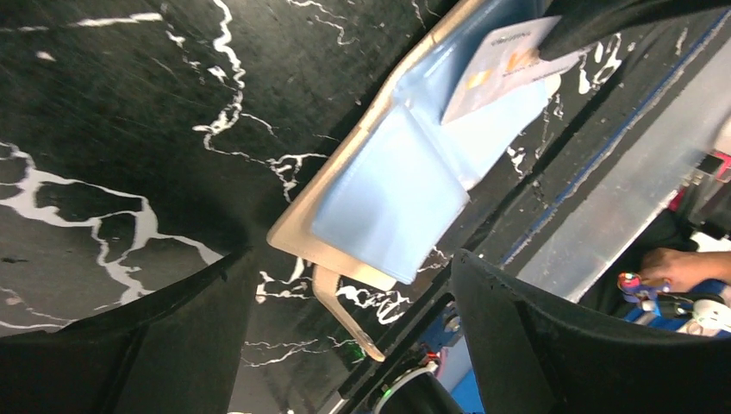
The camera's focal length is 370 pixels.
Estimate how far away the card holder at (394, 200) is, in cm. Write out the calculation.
True size ≈ 6.2 cm
Edges: (355, 257), (432, 145)
Size in the image = √((432 - 355)² + (257 - 145)²) = 136 px
Depth = focal length · true size / size in the image = 370 · 6.2 / 136 = 16.9 cm
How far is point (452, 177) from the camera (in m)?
0.193
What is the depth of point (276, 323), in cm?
19.4
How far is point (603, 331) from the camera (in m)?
0.066
